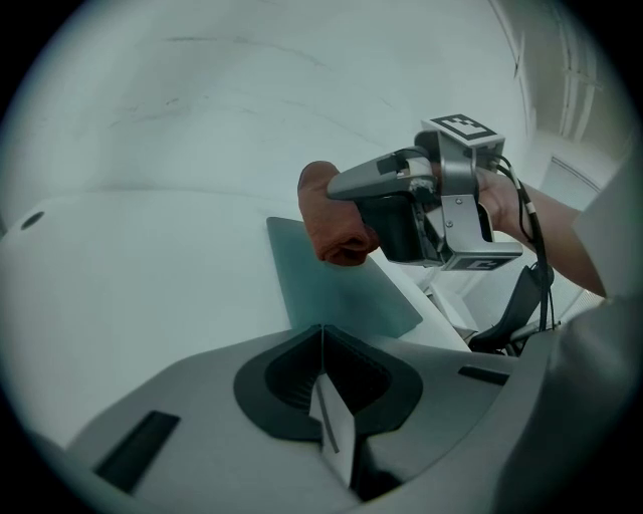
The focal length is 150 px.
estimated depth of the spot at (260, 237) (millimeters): 206
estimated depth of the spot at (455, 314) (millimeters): 871
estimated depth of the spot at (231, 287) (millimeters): 130
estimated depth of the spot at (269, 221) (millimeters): 228
